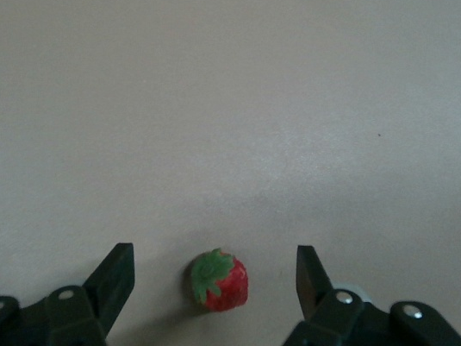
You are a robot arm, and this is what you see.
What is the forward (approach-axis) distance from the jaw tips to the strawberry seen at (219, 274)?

Close to 1.1cm.

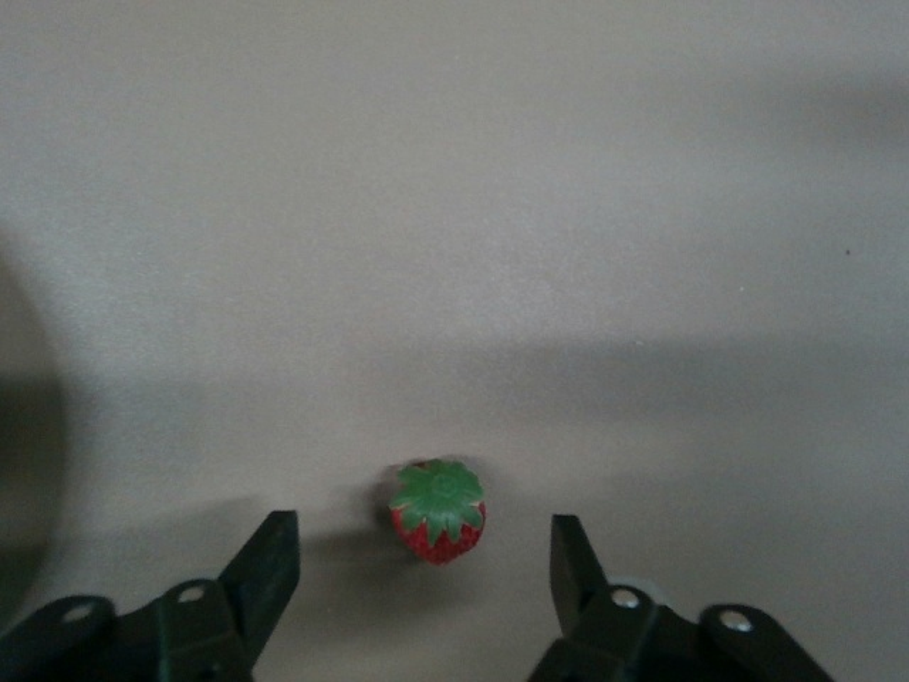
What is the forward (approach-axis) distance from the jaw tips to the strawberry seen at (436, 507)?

Close to 0.9cm.

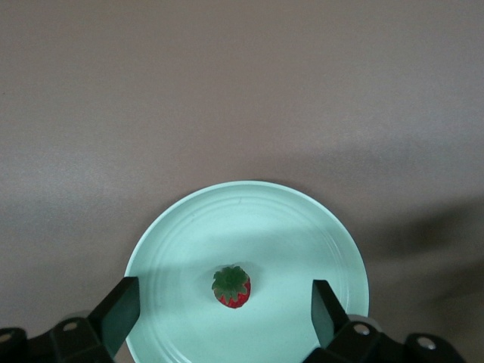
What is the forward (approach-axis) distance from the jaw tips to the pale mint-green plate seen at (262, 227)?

Close to 9.0cm.

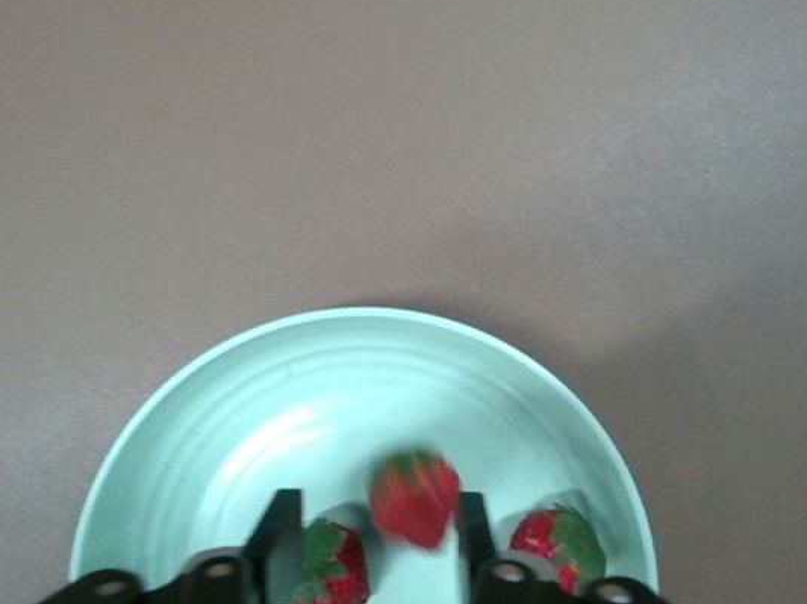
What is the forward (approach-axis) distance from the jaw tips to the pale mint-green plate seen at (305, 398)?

Close to 5.6cm.

